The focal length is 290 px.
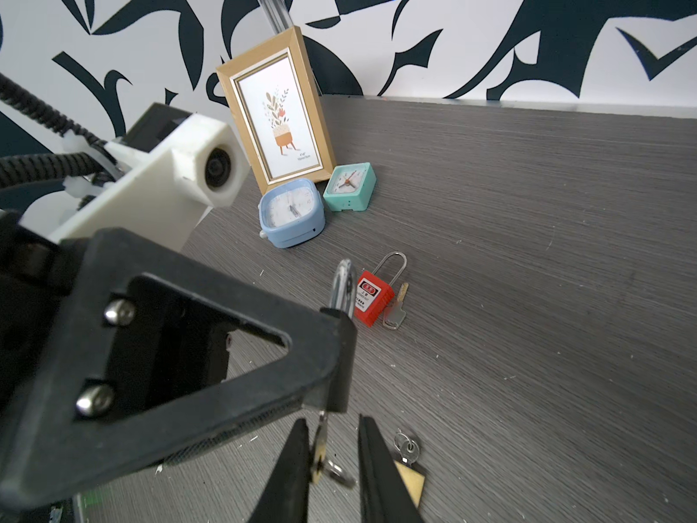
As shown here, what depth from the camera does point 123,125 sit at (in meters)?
0.502

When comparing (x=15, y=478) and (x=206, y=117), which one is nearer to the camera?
(x=15, y=478)

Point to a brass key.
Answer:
(319,446)

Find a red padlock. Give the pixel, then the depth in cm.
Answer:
(372, 297), 31.6 cm

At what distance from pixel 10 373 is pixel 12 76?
58.0 cm

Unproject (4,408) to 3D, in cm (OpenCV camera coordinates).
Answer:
(-8.4, 3.3, 6.7)

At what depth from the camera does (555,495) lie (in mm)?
204

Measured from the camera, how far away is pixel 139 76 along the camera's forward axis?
0.496 meters

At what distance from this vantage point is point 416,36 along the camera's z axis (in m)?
0.474

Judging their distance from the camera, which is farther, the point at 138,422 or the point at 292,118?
the point at 292,118

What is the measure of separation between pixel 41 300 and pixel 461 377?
274 millimetres

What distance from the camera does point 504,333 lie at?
268mm

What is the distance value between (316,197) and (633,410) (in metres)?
0.365

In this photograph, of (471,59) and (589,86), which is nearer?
(589,86)

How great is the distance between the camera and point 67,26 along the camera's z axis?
419mm

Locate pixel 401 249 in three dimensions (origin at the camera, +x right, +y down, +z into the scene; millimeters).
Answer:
(63, -13, 359)

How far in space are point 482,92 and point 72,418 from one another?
1.856 ft

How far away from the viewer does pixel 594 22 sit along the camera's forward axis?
1.118 feet

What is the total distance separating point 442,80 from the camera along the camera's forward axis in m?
0.500
